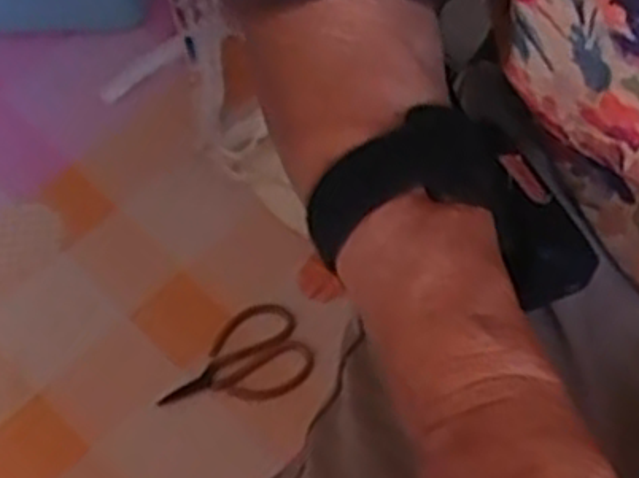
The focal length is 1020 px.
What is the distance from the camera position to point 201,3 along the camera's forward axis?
0.88 meters

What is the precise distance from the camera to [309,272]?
31.66 inches

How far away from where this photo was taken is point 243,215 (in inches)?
32.28

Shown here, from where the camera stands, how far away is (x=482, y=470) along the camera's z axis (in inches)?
10.63

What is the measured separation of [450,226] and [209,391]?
497 millimetres

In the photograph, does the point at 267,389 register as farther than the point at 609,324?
Yes

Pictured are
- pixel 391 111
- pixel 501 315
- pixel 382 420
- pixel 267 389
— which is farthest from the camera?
pixel 267 389

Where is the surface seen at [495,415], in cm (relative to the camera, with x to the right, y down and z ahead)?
(4.8, 4.9, 27.7)

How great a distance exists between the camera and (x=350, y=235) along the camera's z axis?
0.32 m

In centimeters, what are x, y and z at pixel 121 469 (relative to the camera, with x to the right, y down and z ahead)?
(-14.7, 17.1, 75.6)

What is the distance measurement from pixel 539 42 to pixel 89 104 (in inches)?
24.33

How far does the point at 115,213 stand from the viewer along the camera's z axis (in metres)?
0.84

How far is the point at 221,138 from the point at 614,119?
556 mm

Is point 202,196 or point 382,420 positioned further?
point 202,196

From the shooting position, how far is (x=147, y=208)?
83.1cm

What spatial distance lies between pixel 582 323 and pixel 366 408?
8.6 cm

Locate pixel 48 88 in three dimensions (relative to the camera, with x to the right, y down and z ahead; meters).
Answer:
(-0.227, -0.127, 0.872)

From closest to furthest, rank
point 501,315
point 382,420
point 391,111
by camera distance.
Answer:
1. point 501,315
2. point 391,111
3. point 382,420

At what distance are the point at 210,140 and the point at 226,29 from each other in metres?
0.10

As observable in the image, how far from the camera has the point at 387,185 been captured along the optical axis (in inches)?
12.86

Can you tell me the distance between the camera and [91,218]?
2.783 feet

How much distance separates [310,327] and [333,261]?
46.4 cm

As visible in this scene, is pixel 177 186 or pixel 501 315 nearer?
pixel 501 315
